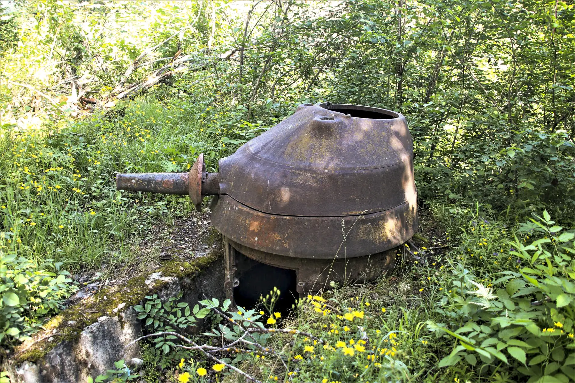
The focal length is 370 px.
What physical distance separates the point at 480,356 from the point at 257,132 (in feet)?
10.5

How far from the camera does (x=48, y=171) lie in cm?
338

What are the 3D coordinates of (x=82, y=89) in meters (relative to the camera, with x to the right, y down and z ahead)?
(-3.41, -1.69, 6.18)

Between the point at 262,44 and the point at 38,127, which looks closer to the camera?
the point at 38,127

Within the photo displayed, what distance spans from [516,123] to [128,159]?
4.06m

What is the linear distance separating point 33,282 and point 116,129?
2.78 m

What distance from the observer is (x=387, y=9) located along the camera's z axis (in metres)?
4.43

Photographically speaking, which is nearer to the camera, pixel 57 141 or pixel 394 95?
pixel 57 141

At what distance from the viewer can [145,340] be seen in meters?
2.45

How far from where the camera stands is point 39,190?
9.97 feet

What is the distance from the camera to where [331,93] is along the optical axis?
5.11 meters

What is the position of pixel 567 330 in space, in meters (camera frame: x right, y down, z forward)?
(1.22, 0.61, 1.63)

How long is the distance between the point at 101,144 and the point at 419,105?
11.7 ft

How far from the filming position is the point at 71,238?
2.84m

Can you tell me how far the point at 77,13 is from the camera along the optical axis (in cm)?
699

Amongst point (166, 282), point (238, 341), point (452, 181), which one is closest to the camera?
point (238, 341)

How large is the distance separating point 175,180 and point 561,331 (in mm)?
2449

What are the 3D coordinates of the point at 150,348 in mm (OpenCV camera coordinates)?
(-866, 998, 2357)

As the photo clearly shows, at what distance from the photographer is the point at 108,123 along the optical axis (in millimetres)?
4500

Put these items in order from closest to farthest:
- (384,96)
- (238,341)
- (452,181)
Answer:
(238,341) → (452,181) → (384,96)

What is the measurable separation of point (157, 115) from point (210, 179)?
9.06 feet

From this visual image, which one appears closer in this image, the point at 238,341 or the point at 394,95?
the point at 238,341

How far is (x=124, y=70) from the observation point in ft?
22.4
